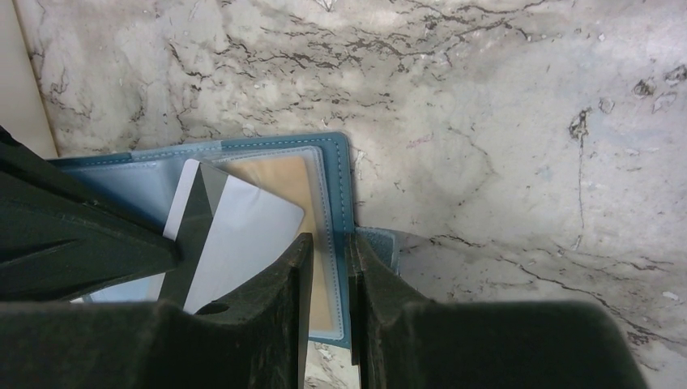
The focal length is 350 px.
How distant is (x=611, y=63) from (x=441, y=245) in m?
0.078

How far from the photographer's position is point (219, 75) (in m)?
0.166

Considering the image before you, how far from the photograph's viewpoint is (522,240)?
12.1 centimetres

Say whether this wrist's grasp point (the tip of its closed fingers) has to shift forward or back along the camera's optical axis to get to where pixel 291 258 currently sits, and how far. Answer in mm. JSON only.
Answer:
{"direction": "back", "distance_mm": 39}

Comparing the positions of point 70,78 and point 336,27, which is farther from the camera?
point 70,78

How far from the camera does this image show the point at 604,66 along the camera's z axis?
98mm

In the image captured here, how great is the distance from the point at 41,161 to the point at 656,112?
0.716 feet

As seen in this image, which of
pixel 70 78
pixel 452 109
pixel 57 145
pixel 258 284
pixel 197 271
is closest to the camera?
pixel 258 284

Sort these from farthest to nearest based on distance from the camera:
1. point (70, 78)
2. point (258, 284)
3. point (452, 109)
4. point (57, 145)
point (57, 145) → point (70, 78) → point (452, 109) → point (258, 284)

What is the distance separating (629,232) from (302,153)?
0.116 meters

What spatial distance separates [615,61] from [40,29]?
1.023ft

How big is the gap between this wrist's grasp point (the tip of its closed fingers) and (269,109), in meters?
0.065

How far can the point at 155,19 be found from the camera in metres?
0.176

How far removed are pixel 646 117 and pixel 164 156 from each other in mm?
179

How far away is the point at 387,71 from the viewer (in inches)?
5.03

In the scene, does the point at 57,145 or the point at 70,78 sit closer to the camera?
the point at 70,78

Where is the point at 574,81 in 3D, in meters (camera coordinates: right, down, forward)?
(0.068, -0.034, 0.103)

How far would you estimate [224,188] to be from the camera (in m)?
0.160

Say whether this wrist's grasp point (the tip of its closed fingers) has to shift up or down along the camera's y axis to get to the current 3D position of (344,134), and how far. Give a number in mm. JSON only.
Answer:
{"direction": "up", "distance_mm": 43}

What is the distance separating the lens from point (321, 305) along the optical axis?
16.4 centimetres

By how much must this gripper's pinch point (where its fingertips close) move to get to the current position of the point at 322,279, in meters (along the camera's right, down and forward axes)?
(-0.004, 0.020, 0.011)

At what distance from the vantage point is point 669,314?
0.350 ft

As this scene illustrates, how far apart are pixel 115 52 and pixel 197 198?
0.111 metres

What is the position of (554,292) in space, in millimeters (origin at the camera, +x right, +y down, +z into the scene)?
(72, 33, 121)

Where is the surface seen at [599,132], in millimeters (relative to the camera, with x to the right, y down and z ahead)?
(75, -19, 103)

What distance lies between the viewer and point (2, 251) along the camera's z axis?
0.439 feet

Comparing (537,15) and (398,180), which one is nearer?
(537,15)
